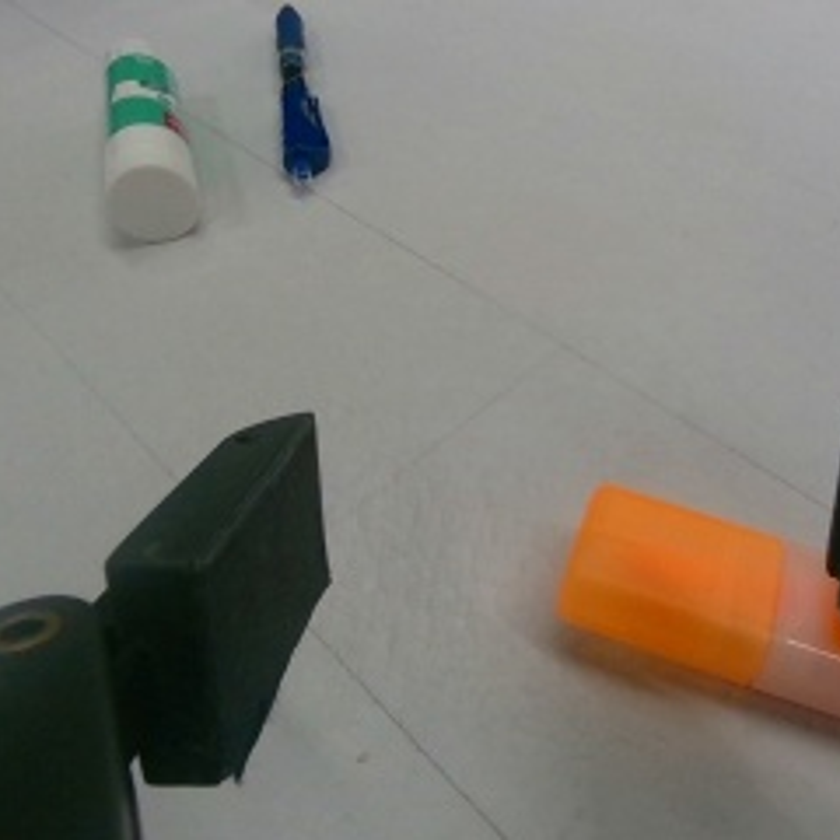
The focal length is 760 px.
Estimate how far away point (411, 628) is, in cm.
14.7
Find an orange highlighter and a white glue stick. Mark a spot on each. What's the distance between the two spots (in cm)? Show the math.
Orange highlighter: pixel (698, 607), depth ≈ 12.9 cm
White glue stick: pixel (148, 131), depth ≈ 22.7 cm
Difference in the image plane ≈ 18.4 cm
Depth difference = 22.7 − 12.9 = 9.8 cm
Distance = √(difference in the image plane² + depth difference²) = √(18.4² + 9.8²) = 20.8 cm
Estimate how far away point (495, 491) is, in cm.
16.8
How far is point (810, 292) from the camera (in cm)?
21.1
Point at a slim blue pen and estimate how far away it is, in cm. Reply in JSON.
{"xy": [299, 85], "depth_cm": 27.6}
